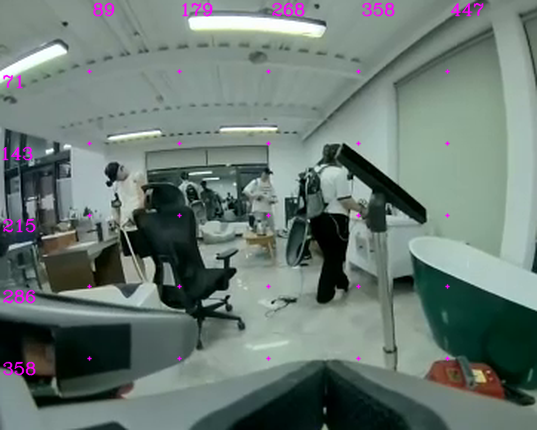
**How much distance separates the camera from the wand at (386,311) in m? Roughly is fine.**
0.5 m

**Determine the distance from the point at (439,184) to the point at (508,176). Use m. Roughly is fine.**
0.8 m

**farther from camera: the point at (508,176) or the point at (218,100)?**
The point at (218,100)

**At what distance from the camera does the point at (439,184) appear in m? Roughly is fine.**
1.9 m

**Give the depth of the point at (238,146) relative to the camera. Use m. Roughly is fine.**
5.4 m

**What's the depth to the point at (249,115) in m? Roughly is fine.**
4.5 m

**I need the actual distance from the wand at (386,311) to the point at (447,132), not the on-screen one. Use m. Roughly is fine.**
2.3 m

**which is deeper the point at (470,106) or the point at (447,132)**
The point at (447,132)

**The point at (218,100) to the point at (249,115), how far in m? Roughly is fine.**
0.7 m

